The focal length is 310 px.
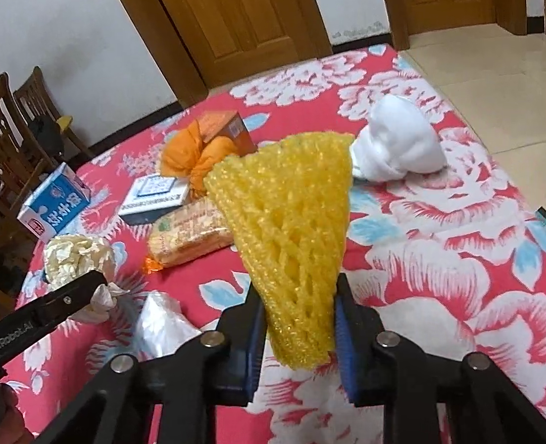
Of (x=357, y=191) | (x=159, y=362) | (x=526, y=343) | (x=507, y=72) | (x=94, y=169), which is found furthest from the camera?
(x=507, y=72)

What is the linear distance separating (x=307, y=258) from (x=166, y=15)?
2.044m

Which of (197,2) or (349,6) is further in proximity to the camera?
(197,2)

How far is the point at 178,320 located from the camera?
16.8 centimetres

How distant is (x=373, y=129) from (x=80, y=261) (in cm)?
21.3

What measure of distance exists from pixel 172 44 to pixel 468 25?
6.335ft

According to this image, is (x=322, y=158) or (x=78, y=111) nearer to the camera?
(x=322, y=158)

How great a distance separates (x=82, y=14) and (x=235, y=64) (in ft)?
3.577

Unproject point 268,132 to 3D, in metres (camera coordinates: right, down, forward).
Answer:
(-0.005, -0.089, 0.294)

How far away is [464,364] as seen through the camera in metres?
0.063

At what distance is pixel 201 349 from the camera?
0.076 meters

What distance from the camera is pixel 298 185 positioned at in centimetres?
10.3

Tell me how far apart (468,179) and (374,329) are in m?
0.143

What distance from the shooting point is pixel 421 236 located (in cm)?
16.2

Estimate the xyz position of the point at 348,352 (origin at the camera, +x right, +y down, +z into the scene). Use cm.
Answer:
(2.0, 3.6, 7.7)

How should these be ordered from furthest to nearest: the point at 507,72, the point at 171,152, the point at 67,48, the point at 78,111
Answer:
1. the point at 78,111
2. the point at 67,48
3. the point at 507,72
4. the point at 171,152

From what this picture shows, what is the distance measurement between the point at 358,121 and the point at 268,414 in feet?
0.772

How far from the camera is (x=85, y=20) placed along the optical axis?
49.76 inches

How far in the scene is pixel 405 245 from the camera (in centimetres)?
16.3

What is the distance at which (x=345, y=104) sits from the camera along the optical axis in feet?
0.904

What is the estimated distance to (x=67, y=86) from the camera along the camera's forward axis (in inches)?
63.22

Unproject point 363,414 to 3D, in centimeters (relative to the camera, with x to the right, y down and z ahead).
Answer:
(4.0, 9.1, 11.7)

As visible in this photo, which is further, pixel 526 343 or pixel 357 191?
pixel 357 191
